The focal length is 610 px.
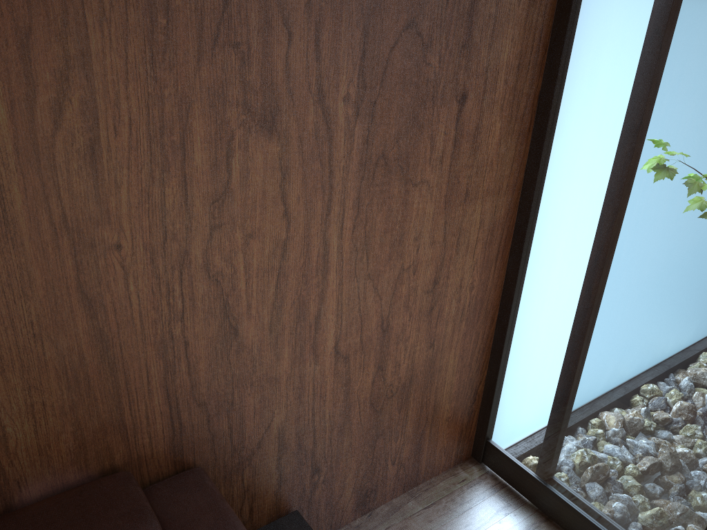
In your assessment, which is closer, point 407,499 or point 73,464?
point 73,464

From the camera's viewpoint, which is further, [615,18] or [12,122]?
[615,18]

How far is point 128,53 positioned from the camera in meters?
0.97

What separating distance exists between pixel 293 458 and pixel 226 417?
0.28 meters

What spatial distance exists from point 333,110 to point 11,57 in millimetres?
575

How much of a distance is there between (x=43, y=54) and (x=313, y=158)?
52cm

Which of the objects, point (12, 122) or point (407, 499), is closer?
point (12, 122)

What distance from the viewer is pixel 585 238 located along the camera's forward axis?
5.29 ft

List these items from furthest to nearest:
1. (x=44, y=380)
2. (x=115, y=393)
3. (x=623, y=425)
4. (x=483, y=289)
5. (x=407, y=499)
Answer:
1. (x=407, y=499)
2. (x=483, y=289)
3. (x=623, y=425)
4. (x=115, y=393)
5. (x=44, y=380)

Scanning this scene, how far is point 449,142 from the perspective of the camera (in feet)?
4.85

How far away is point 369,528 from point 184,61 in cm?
142

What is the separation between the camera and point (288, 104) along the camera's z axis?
117cm

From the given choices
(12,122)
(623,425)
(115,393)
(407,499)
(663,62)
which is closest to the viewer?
(12,122)

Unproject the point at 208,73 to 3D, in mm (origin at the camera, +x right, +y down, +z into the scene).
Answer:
(-268, -337, 1058)

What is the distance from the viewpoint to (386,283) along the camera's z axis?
60.5 inches

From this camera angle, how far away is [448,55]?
1371 mm

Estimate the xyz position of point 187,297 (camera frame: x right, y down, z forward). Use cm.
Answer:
(-35, 6, 120)

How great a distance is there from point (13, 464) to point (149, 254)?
456mm

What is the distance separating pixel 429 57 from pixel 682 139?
59 cm

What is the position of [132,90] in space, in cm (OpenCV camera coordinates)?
(-38, -29, 99)

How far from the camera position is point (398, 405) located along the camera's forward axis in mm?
1765

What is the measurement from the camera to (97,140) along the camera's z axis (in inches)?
39.0

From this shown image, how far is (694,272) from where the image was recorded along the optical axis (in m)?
1.40
